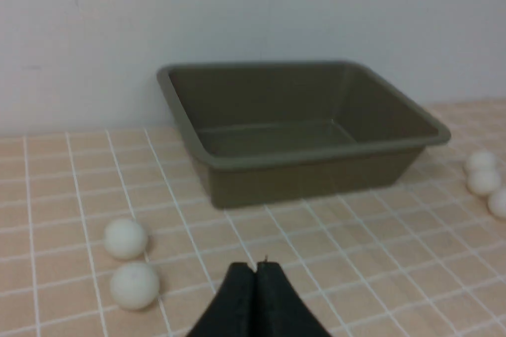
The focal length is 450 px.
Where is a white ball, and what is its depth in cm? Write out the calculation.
Position in the image: (135, 278)
Endpoints: (110, 288), (159, 283)
Size in the image = sqrt((159 - 110)**2 + (288 - 283)**2) = 49 px
True size ~ 3.8 cm
Distance = focal length * true size / size in the image = 450 * 3.8 / 49 = 34.9 cm
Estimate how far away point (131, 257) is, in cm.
40.3
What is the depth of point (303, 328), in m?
0.083
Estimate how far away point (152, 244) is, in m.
0.433
